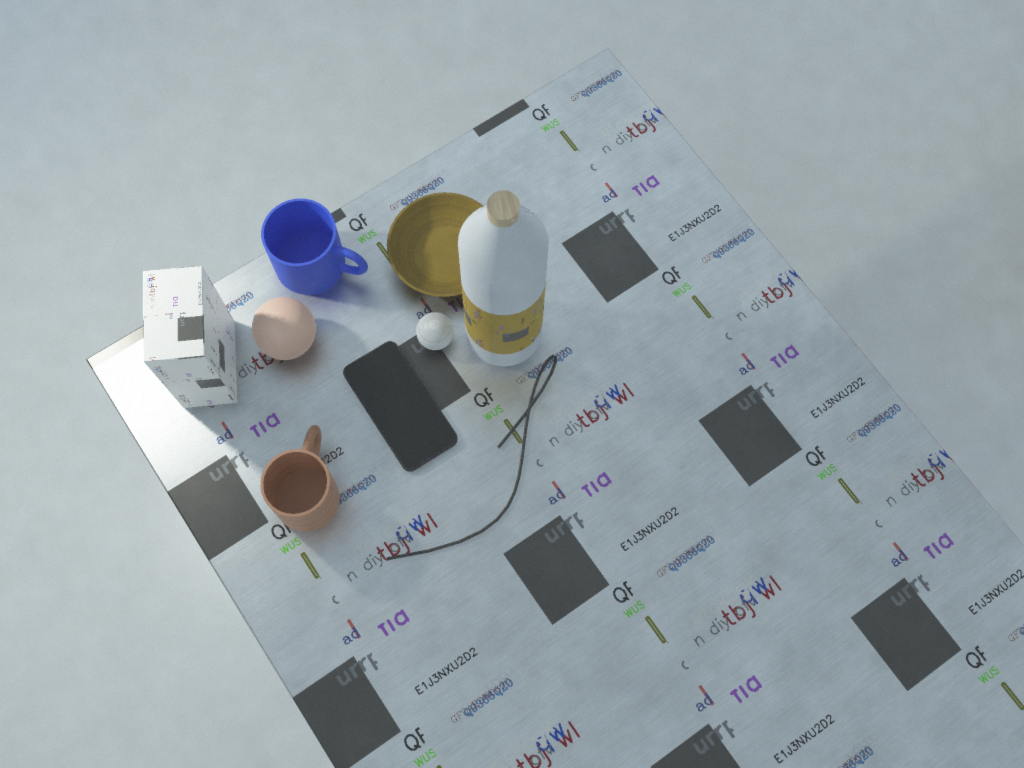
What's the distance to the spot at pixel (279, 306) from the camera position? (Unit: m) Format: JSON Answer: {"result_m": 1.29}
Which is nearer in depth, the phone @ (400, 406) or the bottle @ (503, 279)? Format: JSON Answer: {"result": "bottle"}
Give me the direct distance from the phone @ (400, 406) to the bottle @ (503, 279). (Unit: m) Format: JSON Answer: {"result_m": 0.26}
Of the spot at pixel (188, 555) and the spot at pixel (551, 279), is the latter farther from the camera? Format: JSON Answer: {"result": false}
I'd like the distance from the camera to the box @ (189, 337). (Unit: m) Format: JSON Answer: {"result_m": 1.18}
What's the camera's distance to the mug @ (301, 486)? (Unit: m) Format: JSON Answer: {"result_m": 1.29}
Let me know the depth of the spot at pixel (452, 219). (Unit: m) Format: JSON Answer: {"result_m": 1.39}
